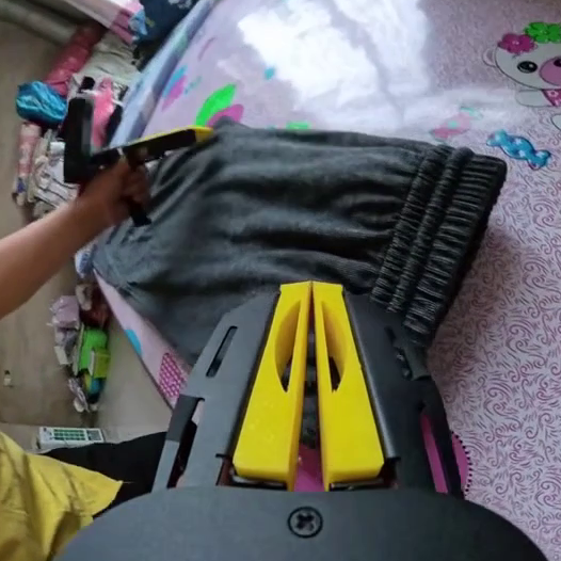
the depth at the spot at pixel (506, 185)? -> 0.182 metres
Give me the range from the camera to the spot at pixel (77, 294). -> 2.942 metres
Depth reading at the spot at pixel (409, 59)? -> 0.267 metres
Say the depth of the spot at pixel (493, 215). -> 0.186 metres
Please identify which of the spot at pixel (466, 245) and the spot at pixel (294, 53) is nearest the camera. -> the spot at pixel (466, 245)
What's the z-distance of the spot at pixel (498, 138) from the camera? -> 0.190 metres
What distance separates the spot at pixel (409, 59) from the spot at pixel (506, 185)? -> 0.199 metres
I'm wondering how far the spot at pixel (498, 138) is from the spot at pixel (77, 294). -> 3.693 metres
